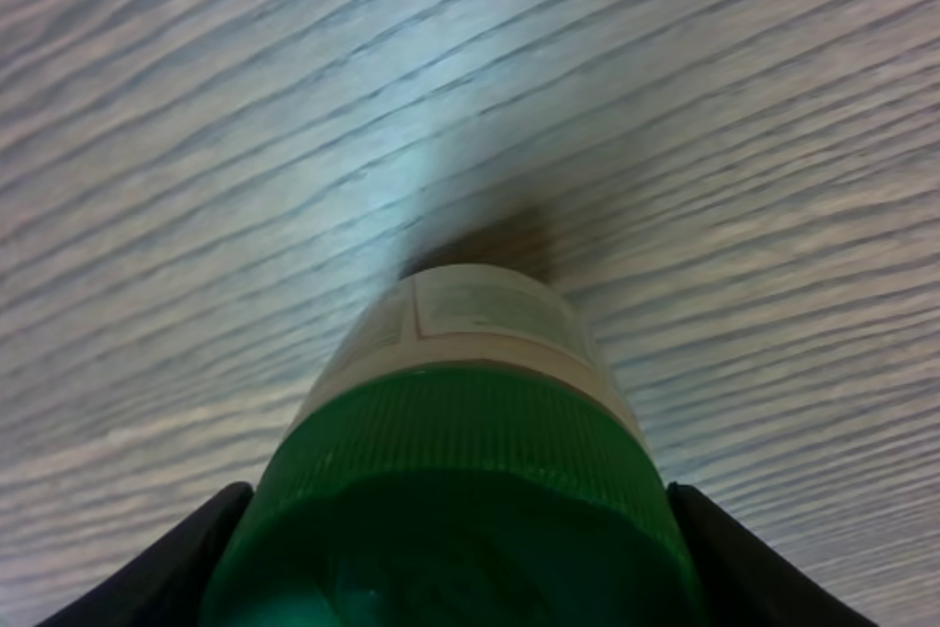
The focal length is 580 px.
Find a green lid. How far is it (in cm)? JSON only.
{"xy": [455, 452], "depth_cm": 6.5}
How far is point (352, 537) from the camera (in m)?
0.064
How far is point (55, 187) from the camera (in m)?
0.171
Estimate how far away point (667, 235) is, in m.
0.172
